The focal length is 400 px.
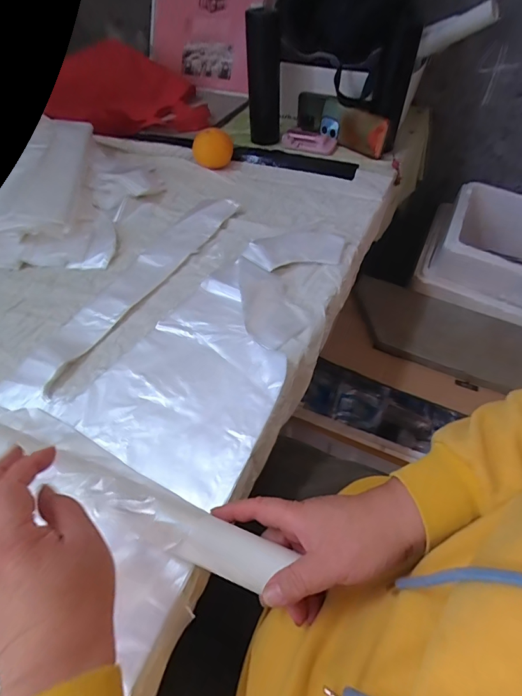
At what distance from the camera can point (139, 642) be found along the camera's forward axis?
31.2 cm

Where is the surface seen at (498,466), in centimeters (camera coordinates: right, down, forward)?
(17.9, 8.9, 30.2)

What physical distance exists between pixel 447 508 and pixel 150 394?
0.313 metres

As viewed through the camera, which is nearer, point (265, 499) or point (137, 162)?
point (265, 499)

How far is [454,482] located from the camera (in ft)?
1.004

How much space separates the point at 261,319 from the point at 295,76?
554 millimetres

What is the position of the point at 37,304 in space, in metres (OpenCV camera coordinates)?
(-0.307, -0.059, 0.549)

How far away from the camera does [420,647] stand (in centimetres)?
24.5

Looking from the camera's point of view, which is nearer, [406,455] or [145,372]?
[145,372]

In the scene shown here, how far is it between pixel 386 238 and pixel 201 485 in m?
1.106

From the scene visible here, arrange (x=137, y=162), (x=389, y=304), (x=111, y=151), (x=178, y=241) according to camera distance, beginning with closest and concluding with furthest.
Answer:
(x=178, y=241)
(x=137, y=162)
(x=111, y=151)
(x=389, y=304)

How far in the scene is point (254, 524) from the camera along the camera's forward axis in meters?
0.348

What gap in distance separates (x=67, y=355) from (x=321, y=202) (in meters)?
0.462

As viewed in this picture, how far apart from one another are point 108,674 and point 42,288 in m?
0.488

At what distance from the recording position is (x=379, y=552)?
0.288 m

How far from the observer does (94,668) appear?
222 millimetres

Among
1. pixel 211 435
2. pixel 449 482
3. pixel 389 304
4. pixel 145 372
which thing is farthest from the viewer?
pixel 389 304

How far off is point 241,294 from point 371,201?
32.9 centimetres

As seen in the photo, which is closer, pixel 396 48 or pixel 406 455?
pixel 396 48

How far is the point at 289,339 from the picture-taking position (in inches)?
19.75

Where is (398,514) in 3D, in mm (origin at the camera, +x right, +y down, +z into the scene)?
(103, 124, 301)

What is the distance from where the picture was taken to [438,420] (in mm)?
838

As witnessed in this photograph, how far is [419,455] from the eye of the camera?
803 mm
